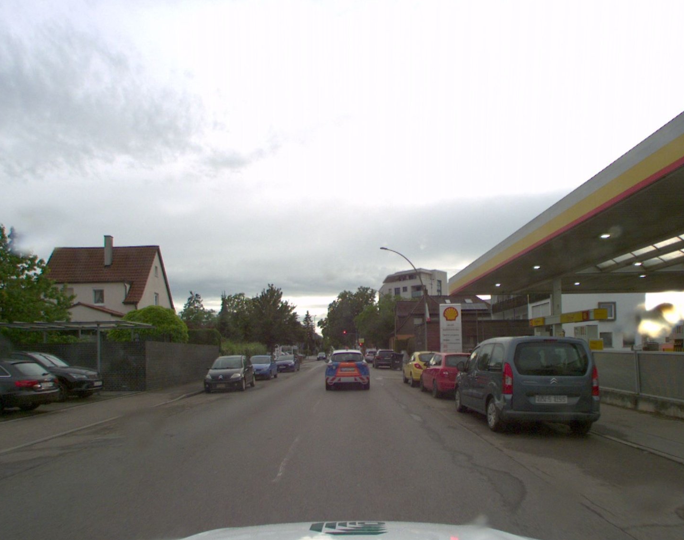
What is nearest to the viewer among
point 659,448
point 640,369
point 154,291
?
point 659,448

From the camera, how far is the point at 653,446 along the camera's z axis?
671 cm

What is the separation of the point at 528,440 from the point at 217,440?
17.5ft

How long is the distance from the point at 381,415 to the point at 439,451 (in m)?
3.78

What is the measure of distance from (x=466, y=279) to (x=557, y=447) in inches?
765

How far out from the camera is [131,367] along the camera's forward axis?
17835 millimetres

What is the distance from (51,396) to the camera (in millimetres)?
11552

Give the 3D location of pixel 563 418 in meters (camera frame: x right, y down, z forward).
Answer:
(3.77, 2.50, 7.56)

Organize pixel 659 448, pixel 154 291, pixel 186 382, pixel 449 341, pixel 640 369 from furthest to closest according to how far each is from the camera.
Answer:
1. pixel 154 291
2. pixel 449 341
3. pixel 186 382
4. pixel 640 369
5. pixel 659 448

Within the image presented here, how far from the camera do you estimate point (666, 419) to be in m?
8.78

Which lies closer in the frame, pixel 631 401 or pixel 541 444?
pixel 541 444

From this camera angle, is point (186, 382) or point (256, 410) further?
point (186, 382)

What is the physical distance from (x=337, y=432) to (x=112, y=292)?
32903 millimetres

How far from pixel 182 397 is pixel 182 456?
412 inches

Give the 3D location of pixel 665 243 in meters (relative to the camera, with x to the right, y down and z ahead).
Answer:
(13.13, -0.96, 19.18)

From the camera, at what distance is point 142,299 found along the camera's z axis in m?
36.7

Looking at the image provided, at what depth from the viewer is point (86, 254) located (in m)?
39.6

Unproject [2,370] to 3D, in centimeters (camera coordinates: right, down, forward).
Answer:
(-832, 243, 1101)

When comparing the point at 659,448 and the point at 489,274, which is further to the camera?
the point at 489,274

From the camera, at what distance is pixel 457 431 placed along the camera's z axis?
795cm

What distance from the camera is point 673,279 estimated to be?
2685cm

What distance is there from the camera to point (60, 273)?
37929 mm

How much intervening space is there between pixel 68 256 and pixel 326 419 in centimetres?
3759
